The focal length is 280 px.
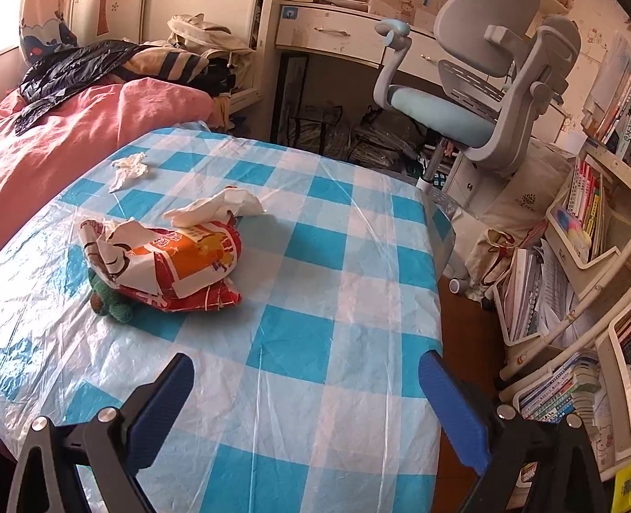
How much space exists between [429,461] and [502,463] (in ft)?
0.423

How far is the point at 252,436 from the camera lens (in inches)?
5.42

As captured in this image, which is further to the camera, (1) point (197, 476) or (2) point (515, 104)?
(2) point (515, 104)

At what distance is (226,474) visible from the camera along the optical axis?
4.56 inches

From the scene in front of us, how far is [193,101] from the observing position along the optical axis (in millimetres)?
535

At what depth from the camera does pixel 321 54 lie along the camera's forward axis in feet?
2.830

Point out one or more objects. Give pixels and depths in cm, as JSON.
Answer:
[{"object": "grey-blue desk chair", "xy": [478, 88], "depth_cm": 47.4}, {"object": "dark green scrap", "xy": [109, 303], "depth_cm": 16.2}, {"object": "blue checked cloth", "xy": [315, 409], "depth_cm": 15.8}, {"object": "white tissue", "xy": [215, 208], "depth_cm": 22.2}, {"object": "crumpled snack bag", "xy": [175, 260], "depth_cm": 18.2}]

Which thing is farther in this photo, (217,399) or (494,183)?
(494,183)

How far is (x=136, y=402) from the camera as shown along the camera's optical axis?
0.216ft

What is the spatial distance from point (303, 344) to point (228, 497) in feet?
0.390

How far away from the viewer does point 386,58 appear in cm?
82.0

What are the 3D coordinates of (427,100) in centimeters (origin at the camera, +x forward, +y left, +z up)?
(54.0, -26.1, 36.8)

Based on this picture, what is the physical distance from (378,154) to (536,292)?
38.35 inches

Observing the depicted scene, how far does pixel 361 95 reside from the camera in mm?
1353

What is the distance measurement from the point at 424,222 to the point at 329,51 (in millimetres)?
889

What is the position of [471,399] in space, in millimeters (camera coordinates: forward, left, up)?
(70, -50, -44)

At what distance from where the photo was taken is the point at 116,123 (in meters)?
0.391
